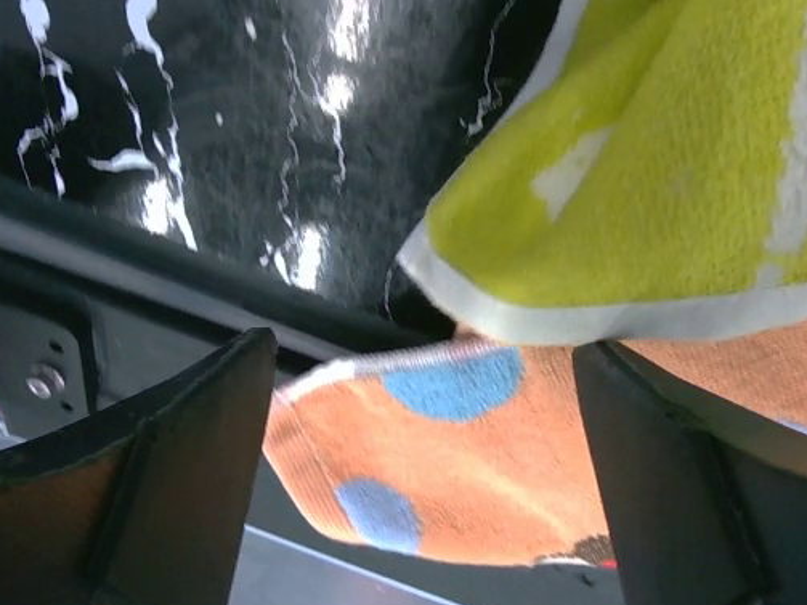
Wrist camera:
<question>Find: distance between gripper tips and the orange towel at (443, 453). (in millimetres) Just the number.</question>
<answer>70</answer>
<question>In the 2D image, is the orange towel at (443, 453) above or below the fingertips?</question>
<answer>below</answer>
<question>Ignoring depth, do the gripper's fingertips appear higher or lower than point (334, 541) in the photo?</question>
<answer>higher</answer>
